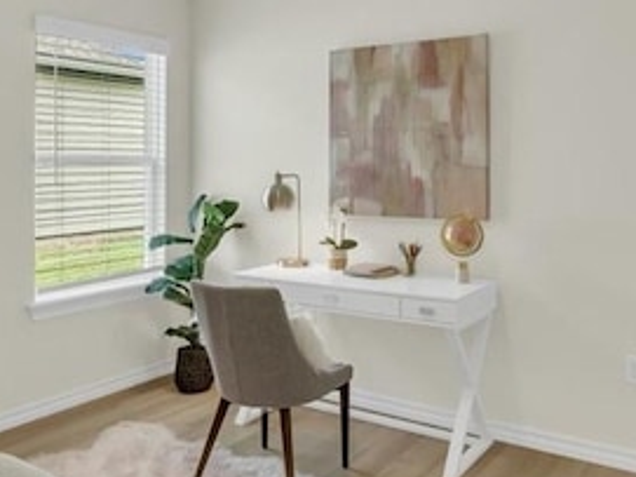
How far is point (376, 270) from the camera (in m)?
3.496
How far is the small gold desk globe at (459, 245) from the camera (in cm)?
327.7
